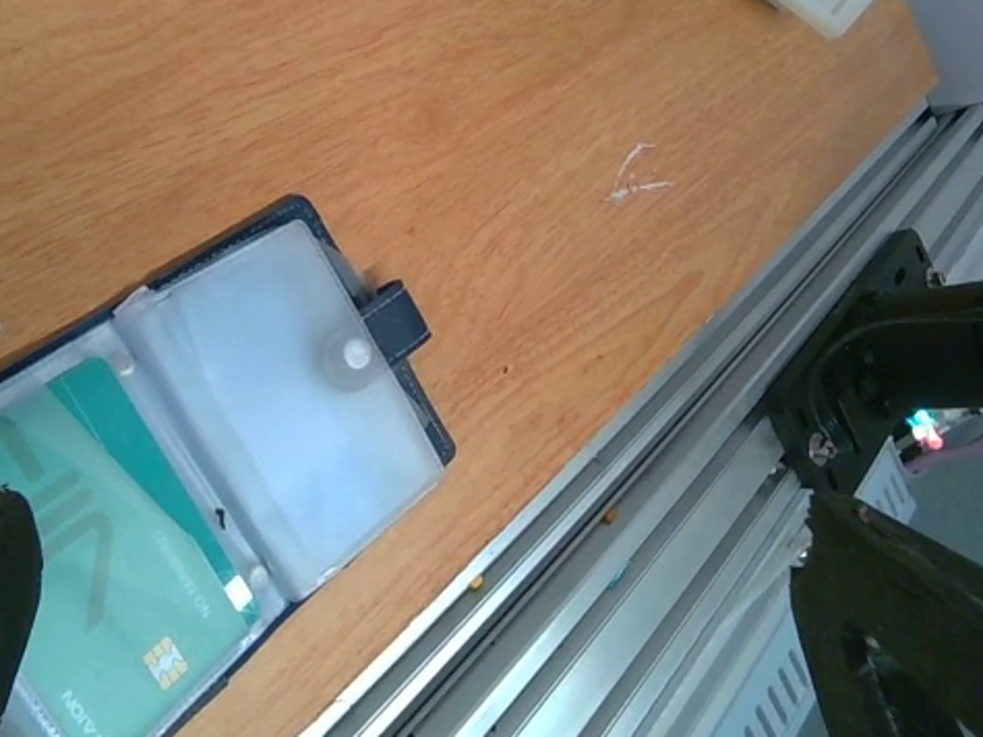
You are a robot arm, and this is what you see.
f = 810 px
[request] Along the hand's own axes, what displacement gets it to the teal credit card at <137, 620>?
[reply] 7.0 centimetres to the left, 9.8 centimetres down and 6.9 centimetres forward
